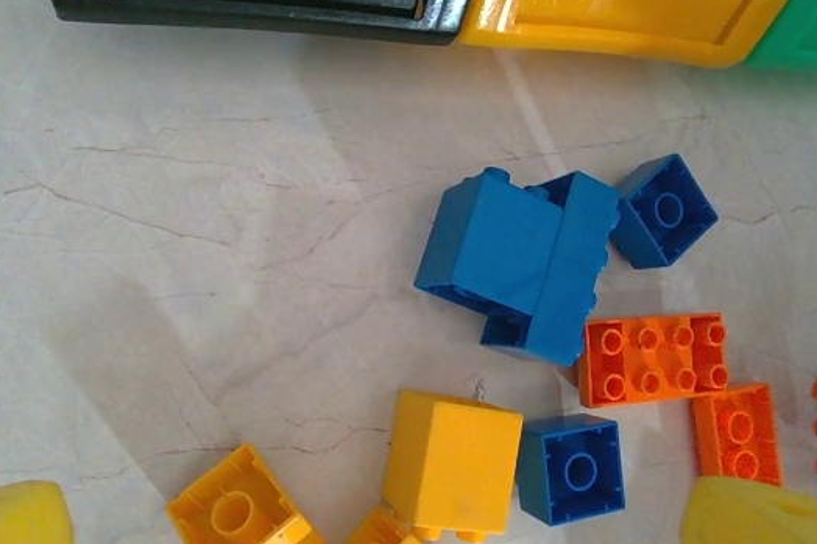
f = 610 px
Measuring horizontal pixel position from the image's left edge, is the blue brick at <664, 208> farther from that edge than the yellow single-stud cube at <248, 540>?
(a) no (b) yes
b
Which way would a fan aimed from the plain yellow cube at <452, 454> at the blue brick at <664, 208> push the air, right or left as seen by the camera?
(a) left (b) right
b
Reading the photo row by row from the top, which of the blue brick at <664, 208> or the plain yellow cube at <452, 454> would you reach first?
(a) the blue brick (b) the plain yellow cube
a
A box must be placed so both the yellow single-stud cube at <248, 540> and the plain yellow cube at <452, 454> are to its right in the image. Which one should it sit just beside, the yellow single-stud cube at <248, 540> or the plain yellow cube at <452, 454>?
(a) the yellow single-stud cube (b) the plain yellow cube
a
